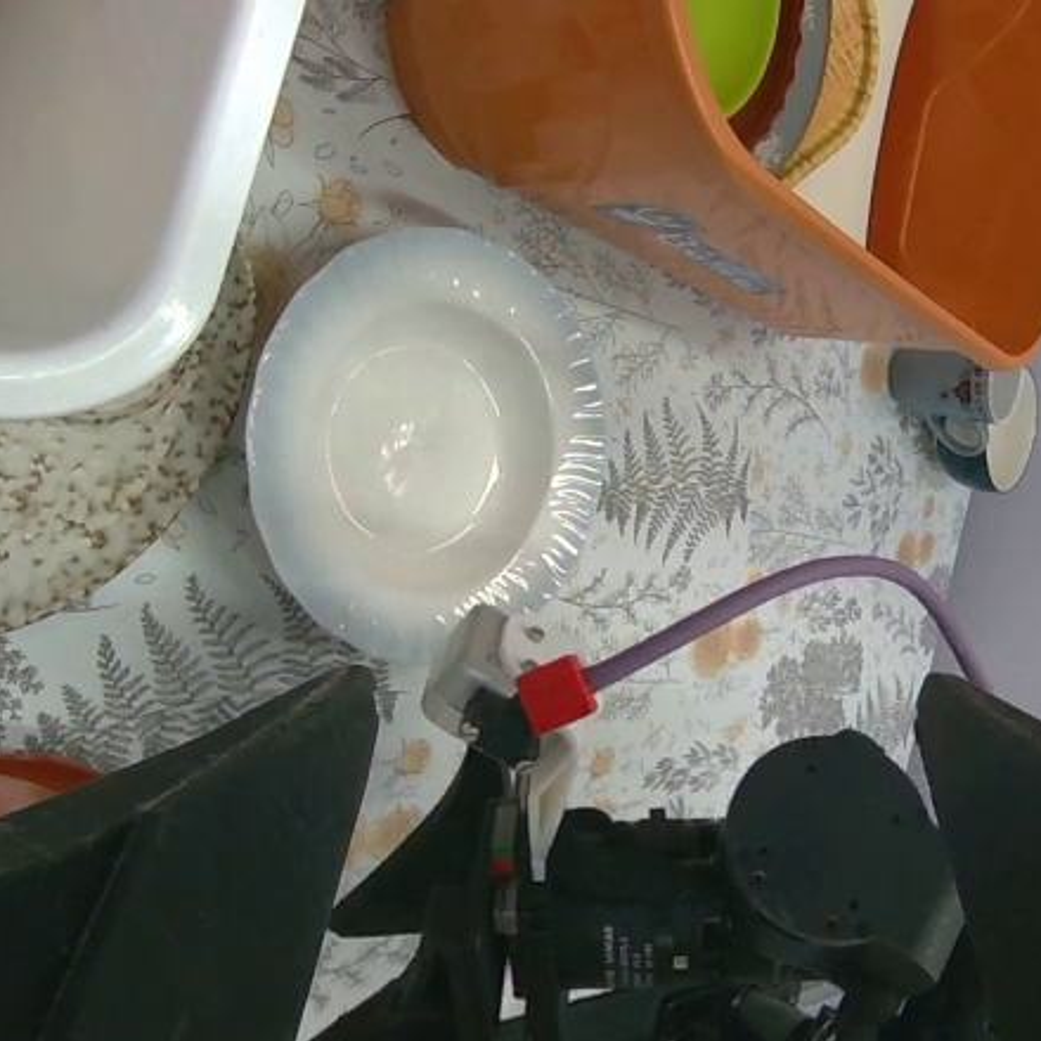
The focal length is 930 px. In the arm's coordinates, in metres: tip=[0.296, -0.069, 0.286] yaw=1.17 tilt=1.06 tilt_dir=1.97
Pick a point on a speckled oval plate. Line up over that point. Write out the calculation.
Speckled oval plate: pixel (34, 509)
Spot straight below the gripper: (52, 530)
Offset right in the picture ≈ -0.005 m
Offset up in the picture ≈ 0.008 m
Picture right, in the arm's axes = (cos(yaw), sin(yaw)) = (cos(1.17), sin(1.17)) = (0.390, 0.921)
Picture up, in the arm's axes = (-sin(yaw), cos(yaw)) = (-0.921, 0.390)
Move = offset right * picture right + offset up * picture up = -0.005 * (0.390, 0.921) + 0.008 * (-0.921, 0.390) = (-0.009, -0.001) m
Goal = tip + move = (0.296, -0.069) + (-0.009, -0.001) = (0.287, -0.070) m
Length of the move = sqrt((-0.009)^2 + (-0.001)^2) = 0.009 m
Lined up before moving (within 0.02 m)? 0.009 < 0.02, so yes
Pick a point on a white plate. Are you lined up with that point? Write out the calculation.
White plate: pixel (427, 403)
Spot straight below the gripper: (52, 530)
Offset right in the picture ≈ 0.149 m
Offset up in the picture ≈ 0.040 m
Picture right, in the arm's axes = (cos(yaw), sin(yaw)) = (cos(1.17), sin(1.17)) = (0.390, 0.921)
Picture up, in the arm's axes = (-sin(yaw), cos(yaw)) = (-0.921, 0.390)
Move = offset right * picture right + offset up * picture up = 0.149 * (0.390, 0.921) + 0.040 * (-0.921, 0.390) = (0.021, 0.153) m
Goal = tip + move = (0.296, -0.069) + (0.021, 0.153) = (0.317, 0.084) m
Length of the move = sqrt(0.021^2 + 0.153^2) = 0.154 m
Lined up (within 0.02 m)? 0.154 >= 0.02, so no
